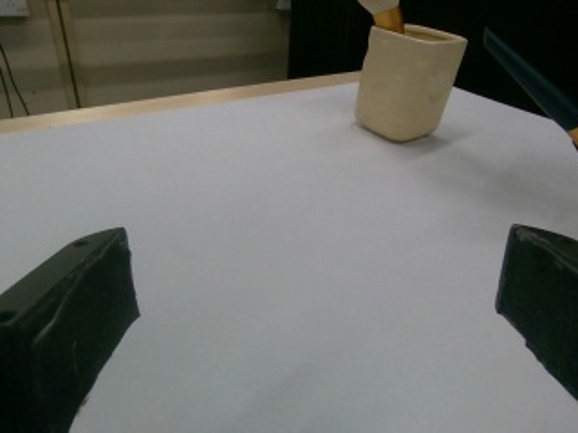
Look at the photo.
What is the length of the cup at its widest or tallest, whichever is longer? Tell me briefly. Answer: Maybe 0.139 metres.
Do you know how wide the cup is? Tell me briefly. Answer: 0.098 metres or so.
Which is the more distant of the cup and the held brush? Answer in a sentence. Answer: The cup is more distant.
